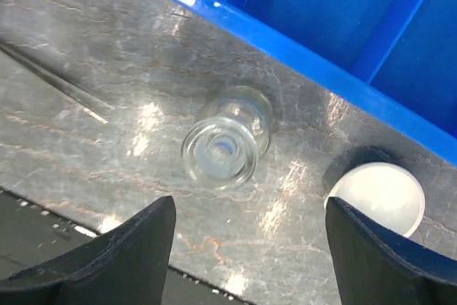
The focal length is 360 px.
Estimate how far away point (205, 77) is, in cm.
24.8
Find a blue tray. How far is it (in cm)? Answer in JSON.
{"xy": [422, 29], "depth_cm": 22.2}
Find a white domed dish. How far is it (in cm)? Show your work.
Location: (382, 190)
Endpoints: (341, 178), (424, 210)
Apparent size = √((424 - 341)² + (210 - 178)²) = 89 px
Physical size ≈ 6.1 cm
Depth = focal length · physical size / apparent size = 360 · 6.1 / 89 = 24.7 cm
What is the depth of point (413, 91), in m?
0.235
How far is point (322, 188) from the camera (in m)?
0.267
